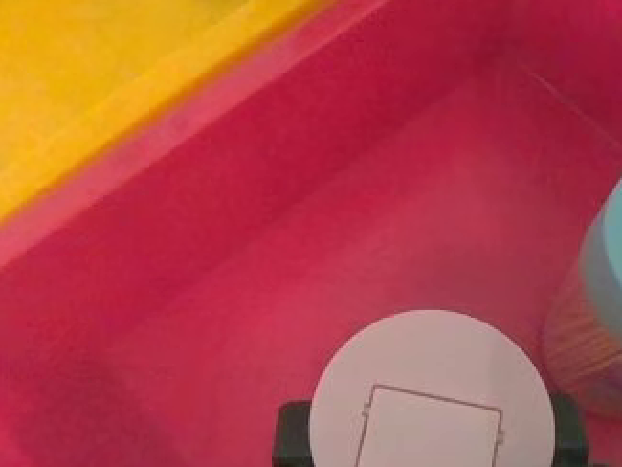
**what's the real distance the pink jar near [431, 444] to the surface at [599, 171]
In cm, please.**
14.9 cm.

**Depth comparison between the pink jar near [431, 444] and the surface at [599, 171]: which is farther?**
The surface at [599, 171].

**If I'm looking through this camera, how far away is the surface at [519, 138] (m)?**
0.264 m.

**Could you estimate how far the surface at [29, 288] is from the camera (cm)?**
19.9 cm.

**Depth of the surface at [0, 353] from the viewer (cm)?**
20.8 cm.

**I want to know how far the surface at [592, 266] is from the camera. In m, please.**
0.166 m.

